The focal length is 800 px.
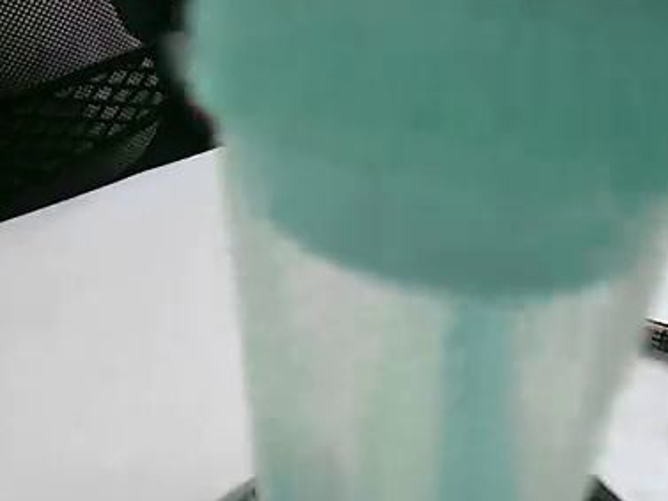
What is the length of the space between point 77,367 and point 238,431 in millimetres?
87

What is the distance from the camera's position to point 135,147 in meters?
0.785

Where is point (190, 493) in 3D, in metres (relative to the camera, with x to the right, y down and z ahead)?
(-0.051, 0.087, 0.286)

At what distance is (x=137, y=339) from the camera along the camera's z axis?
1.188 feet

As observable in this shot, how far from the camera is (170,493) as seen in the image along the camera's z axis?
28.7 centimetres

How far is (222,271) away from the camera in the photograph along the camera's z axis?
0.398 m

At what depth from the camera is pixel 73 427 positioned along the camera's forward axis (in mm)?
322

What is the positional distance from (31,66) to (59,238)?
1.071 ft

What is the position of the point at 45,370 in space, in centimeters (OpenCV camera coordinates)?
(-12.5, 5.2, 35.3)

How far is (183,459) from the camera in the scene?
300 mm

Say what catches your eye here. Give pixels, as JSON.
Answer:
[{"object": "soft translucent teal mesh pouch", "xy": [472, 146]}]

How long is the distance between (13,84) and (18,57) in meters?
0.024

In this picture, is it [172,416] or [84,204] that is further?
[84,204]

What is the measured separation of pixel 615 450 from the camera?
0.917 ft

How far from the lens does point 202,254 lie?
41.3cm

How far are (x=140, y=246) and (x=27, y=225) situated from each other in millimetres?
75
